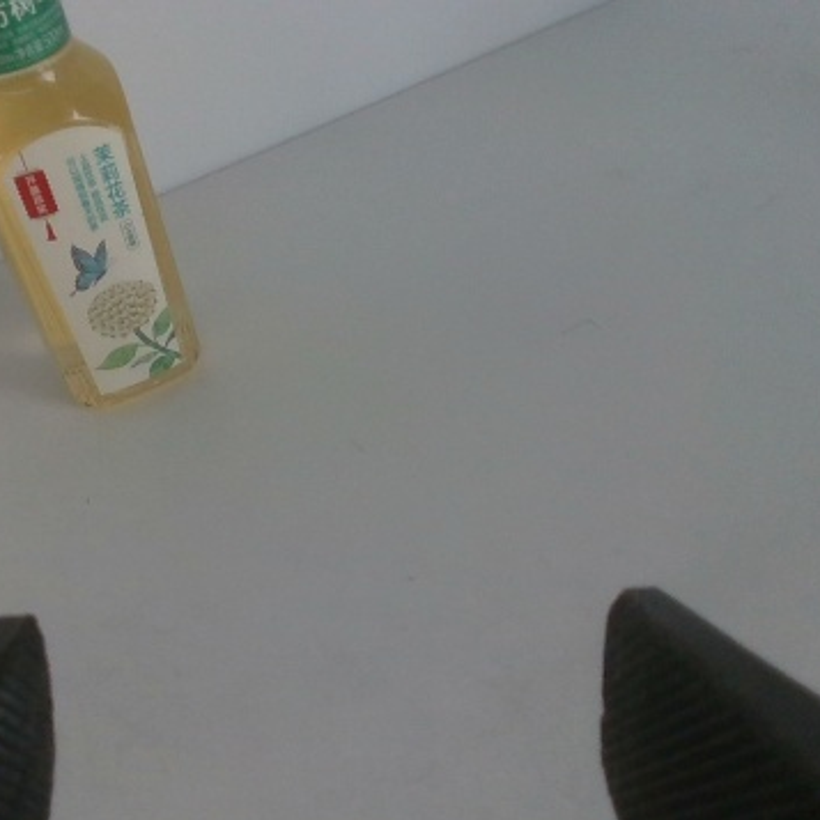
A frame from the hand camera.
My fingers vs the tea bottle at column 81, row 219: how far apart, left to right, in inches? Left 3.3 in.
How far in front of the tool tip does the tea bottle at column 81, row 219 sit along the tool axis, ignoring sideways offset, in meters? 0.281 m.
